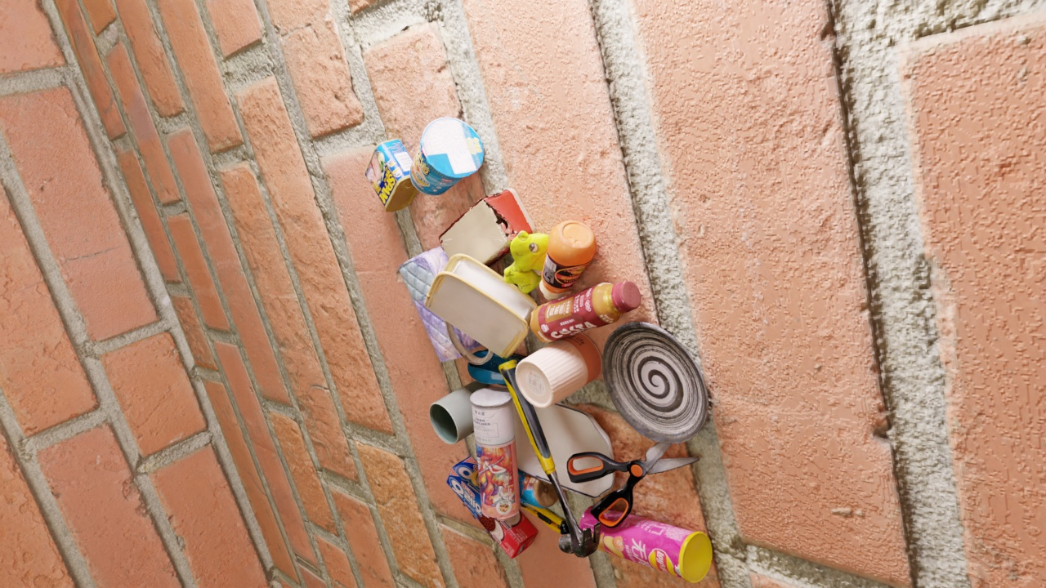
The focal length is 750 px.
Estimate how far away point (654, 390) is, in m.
1.018
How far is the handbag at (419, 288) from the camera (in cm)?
131.0
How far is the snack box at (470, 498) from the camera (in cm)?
146.6
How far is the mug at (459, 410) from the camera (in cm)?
136.3
